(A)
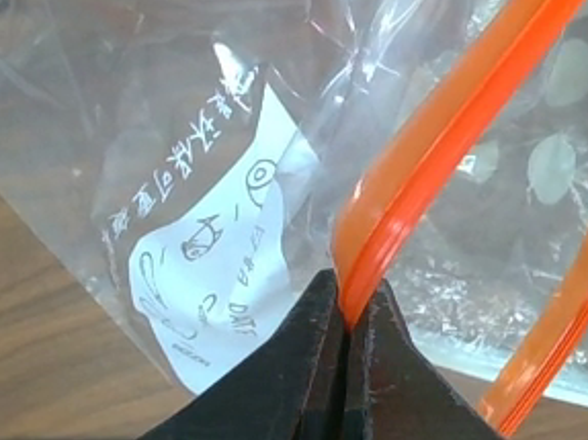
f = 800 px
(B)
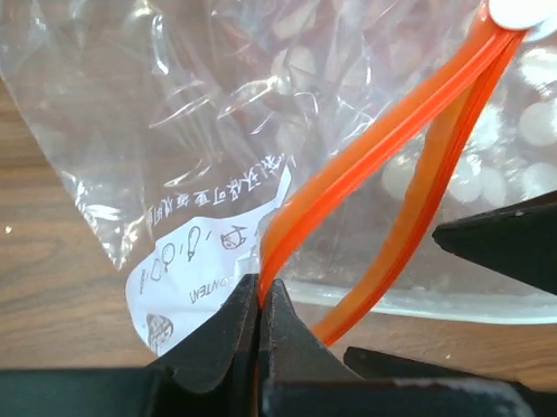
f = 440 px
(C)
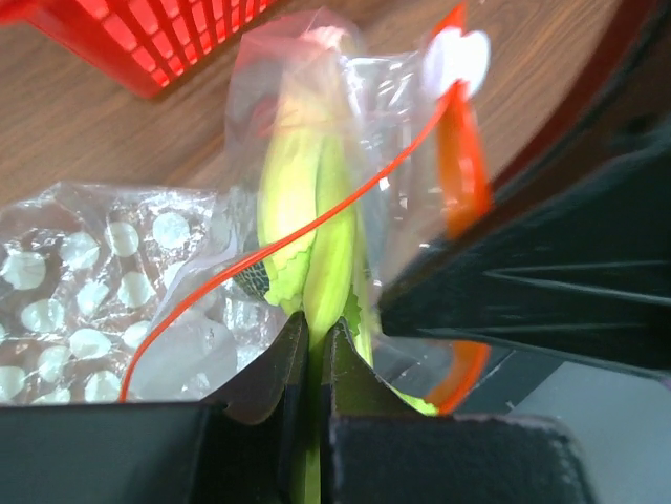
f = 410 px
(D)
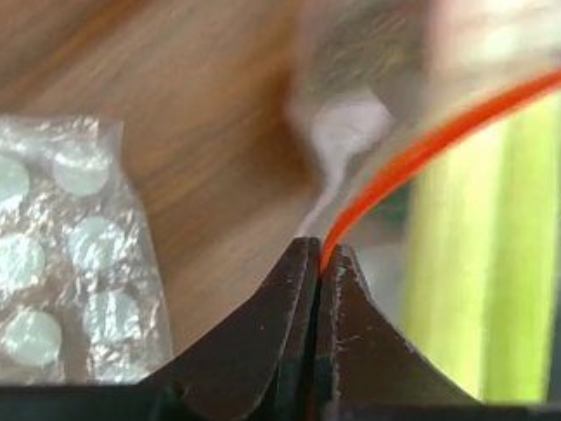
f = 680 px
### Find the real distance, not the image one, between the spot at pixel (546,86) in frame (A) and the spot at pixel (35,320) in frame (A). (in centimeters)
24.5

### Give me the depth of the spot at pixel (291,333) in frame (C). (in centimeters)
12.3

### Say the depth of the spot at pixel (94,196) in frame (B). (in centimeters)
28.1

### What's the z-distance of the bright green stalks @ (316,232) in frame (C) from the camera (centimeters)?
13.5

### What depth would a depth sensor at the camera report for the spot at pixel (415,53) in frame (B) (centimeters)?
29.5

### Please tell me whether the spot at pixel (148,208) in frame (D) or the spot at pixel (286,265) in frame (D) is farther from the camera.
spot at pixel (148,208) in frame (D)

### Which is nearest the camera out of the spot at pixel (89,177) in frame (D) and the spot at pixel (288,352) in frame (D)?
spot at pixel (288,352) in frame (D)

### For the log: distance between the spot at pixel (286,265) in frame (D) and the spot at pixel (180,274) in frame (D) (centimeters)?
28.0

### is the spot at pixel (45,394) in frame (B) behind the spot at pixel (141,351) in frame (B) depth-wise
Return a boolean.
false

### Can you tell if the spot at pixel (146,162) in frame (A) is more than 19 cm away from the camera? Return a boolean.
true

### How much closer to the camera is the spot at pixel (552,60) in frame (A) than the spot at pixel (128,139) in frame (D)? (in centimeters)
6.9

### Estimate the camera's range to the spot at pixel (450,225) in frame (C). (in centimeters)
11.5

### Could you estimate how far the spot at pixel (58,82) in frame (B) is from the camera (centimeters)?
27.6

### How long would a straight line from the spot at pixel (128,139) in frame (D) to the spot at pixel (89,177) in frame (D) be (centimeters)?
2.9

